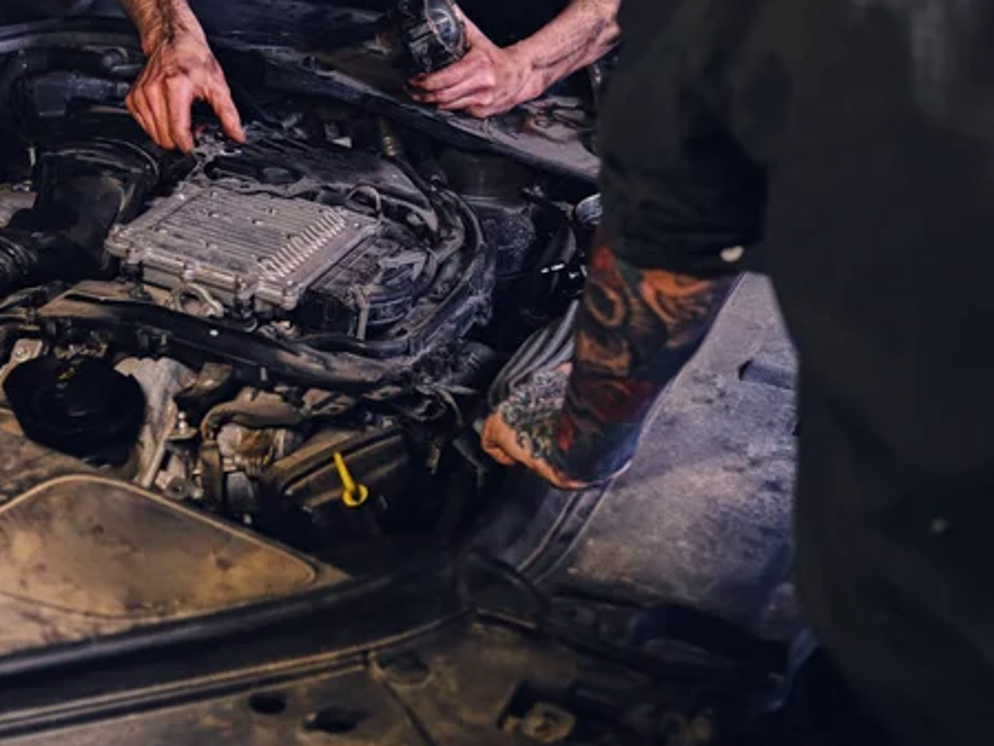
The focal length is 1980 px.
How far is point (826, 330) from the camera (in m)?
1.286
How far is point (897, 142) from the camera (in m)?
1.225
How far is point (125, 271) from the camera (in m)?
1.904
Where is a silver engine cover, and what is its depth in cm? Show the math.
Position in the image: (237, 244)
Edges: (109, 244), (370, 237)
Span in the image = sqrt((370 - 109)**2 + (244 - 237)**2) = 261 px
True span ~ 25.0 cm
Depth = focal length * true span / span in the image = 1980 * 25.0 / 261 = 189.7 cm
